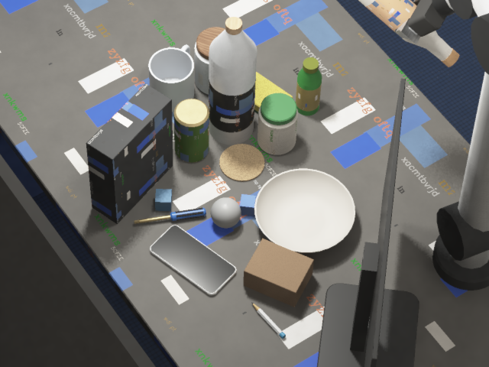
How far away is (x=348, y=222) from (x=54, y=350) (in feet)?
2.03

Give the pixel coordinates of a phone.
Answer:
[192,260]

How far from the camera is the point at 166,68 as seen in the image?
10.950 feet

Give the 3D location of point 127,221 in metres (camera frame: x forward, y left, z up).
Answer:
(3.168, 0.218, -0.071)

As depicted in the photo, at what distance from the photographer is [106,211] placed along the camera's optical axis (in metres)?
3.15

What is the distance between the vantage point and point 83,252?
4.13 m

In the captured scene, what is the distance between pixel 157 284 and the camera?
3092 millimetres

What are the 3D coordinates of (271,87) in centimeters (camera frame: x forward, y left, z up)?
(332.2, -5.3, 18.8)

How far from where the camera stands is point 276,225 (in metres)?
3.16

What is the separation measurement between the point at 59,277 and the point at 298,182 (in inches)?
28.87

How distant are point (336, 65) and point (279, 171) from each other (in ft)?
0.94

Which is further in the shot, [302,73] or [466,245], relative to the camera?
[302,73]

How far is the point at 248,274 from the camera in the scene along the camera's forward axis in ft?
10.02

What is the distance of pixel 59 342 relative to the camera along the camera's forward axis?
2812mm

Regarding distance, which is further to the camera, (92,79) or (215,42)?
(92,79)

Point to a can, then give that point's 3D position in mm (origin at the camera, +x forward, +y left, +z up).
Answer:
(191, 130), at (3159, 99, 99)

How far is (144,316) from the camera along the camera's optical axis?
3053 mm

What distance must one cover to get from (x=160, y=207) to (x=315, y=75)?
1.276 feet
